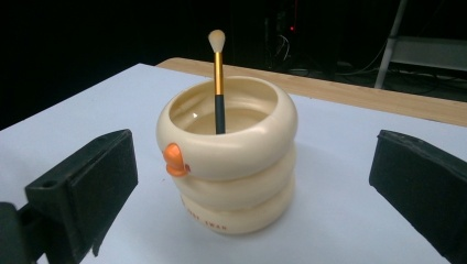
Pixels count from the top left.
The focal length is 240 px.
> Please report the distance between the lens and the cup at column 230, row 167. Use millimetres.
138 millimetres
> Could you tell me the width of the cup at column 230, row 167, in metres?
0.09 metres
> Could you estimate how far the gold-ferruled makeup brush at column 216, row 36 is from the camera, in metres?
0.20 metres
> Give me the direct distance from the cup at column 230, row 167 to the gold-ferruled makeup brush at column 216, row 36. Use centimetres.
12 centimetres
